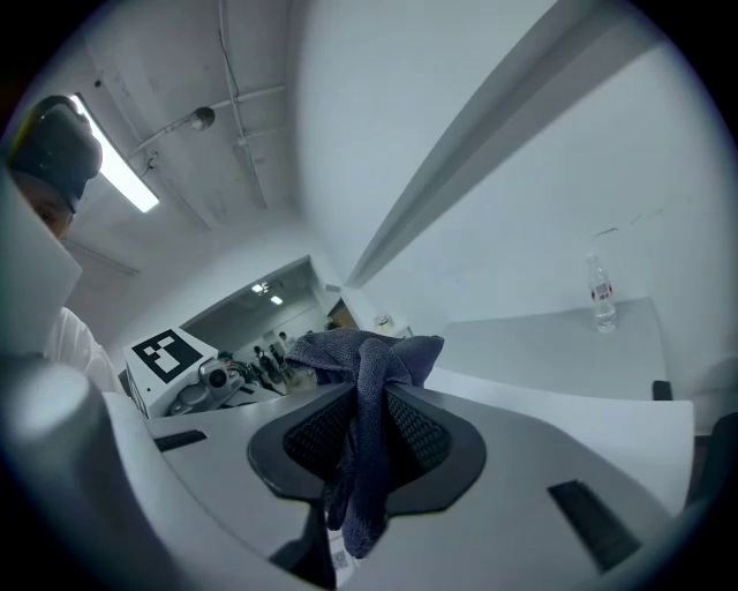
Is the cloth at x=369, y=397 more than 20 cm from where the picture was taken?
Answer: No.
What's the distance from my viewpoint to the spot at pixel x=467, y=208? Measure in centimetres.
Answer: 61.0 cm or so.
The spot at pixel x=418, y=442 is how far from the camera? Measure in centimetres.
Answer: Around 6.9 cm.
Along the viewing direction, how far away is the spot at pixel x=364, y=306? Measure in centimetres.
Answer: Around 232.4 cm.
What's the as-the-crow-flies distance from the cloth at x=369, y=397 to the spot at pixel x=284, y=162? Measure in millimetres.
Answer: 2564 mm
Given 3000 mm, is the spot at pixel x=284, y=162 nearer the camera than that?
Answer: Yes.
